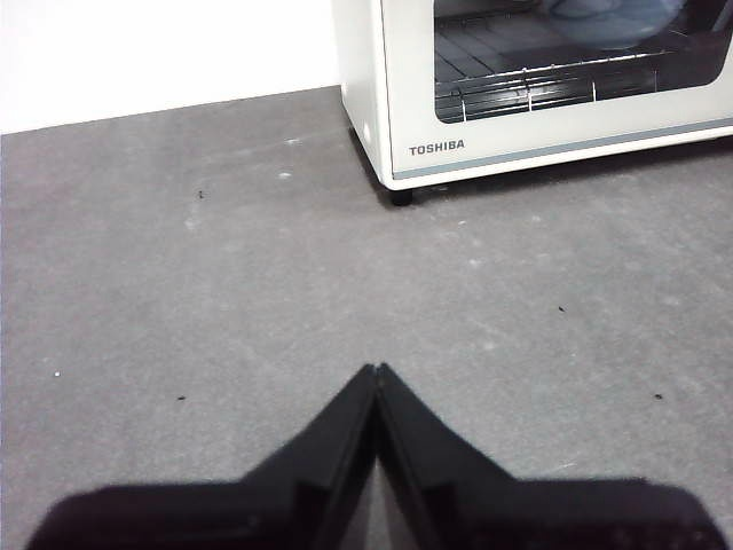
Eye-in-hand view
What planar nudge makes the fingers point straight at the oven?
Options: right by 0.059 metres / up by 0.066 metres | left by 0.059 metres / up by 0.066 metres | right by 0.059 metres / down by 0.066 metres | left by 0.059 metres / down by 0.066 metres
right by 0.059 metres / up by 0.066 metres
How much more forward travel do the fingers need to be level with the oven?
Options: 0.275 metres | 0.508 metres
0.275 metres
